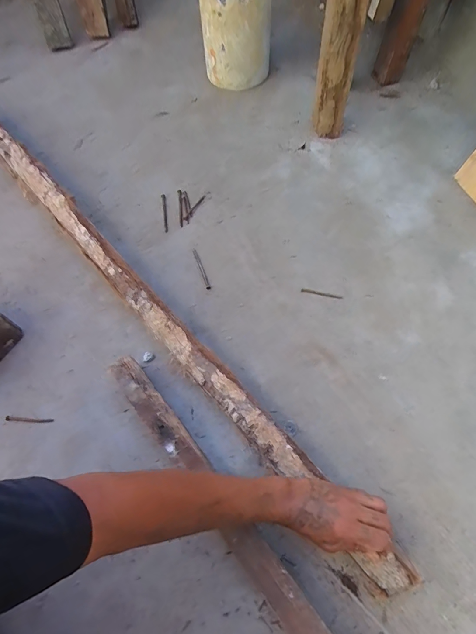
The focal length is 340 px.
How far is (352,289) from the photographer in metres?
0.625

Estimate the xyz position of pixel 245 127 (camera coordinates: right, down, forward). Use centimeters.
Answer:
(1.9, -46.4, 88.6)

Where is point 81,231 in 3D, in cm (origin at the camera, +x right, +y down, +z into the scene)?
(-28.6, -15.4, 64.3)

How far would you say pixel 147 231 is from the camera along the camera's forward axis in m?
0.717

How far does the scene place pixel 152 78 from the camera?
100.0 centimetres

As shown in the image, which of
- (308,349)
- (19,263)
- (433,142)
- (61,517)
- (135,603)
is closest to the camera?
(61,517)

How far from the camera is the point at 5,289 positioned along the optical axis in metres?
0.666

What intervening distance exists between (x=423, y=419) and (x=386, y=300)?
212 millimetres

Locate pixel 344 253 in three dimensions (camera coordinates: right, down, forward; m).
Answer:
(0.204, -0.119, 0.666)

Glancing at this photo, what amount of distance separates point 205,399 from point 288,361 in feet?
0.492

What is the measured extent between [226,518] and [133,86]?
1056 millimetres

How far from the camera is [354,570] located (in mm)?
418

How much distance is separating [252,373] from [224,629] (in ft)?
1.105

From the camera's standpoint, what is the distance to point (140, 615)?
40.5 centimetres

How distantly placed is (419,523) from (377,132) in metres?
0.832

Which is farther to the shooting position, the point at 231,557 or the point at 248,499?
the point at 231,557

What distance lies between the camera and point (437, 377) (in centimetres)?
53.8

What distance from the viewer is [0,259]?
0.703m

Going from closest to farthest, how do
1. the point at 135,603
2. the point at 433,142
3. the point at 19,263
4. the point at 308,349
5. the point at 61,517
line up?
the point at 61,517 < the point at 135,603 < the point at 308,349 < the point at 19,263 < the point at 433,142

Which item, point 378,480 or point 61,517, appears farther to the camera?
point 378,480

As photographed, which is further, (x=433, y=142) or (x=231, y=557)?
(x=433, y=142)

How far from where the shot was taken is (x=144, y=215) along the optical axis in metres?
0.736

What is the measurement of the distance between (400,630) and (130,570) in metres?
0.341
